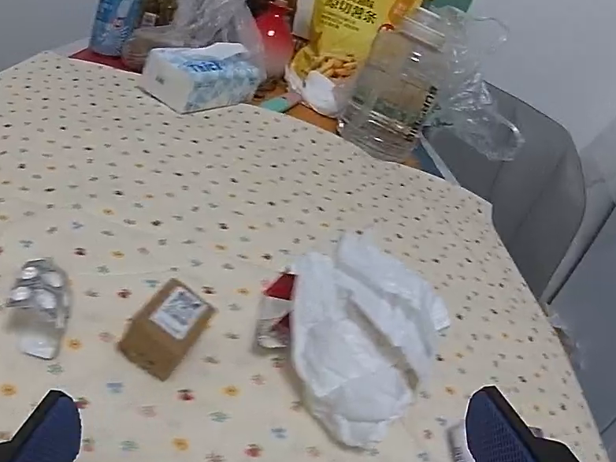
The small brown cardboard box at (x=163, y=330): how wide, in centimeters? Tell me briefly. About 3.3 centimeters, judging by the image.
Range to the small brown cardboard box at (x=163, y=330), in centimeters? Tell me briefly. It's about 24.3 centimeters away.
The small brown cardboard box at (x=163, y=330) — how long is it, in centimeters? Tell me briefly. Roughly 5.1 centimeters.
